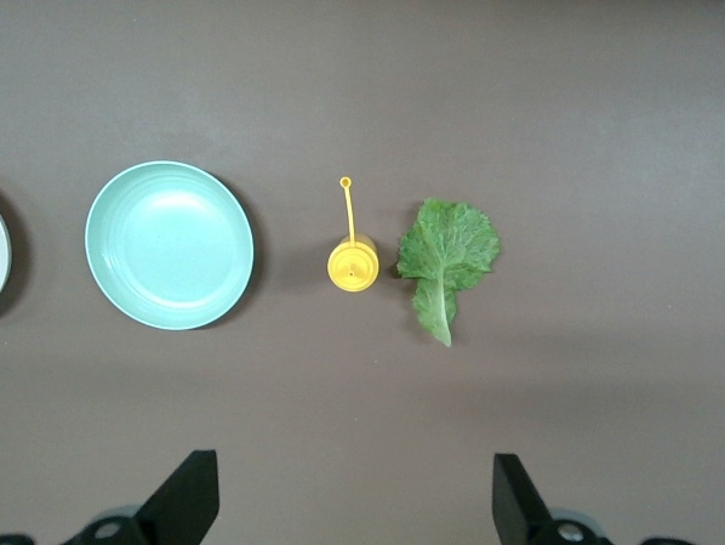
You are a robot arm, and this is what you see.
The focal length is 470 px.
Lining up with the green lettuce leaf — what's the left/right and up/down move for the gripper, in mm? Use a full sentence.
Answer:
Aiming the tool tip at the green lettuce leaf without moving forward requires 87 mm right and 70 mm up.
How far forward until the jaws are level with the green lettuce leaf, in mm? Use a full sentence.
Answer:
The remaining forward travel before the fingers are even with the green lettuce leaf is 407 mm.
